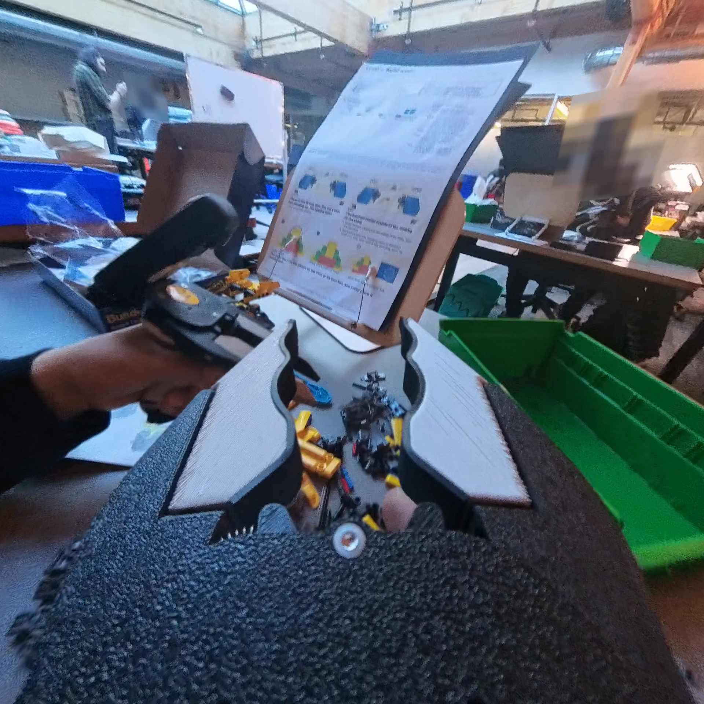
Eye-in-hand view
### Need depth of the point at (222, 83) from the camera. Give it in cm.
247.0 centimeters

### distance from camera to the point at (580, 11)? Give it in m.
4.425 meters

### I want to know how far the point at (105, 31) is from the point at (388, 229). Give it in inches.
299.6 inches

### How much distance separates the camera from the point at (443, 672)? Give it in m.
0.038 meters

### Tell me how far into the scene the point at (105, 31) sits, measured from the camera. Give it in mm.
4688 millimeters

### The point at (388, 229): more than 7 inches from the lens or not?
yes

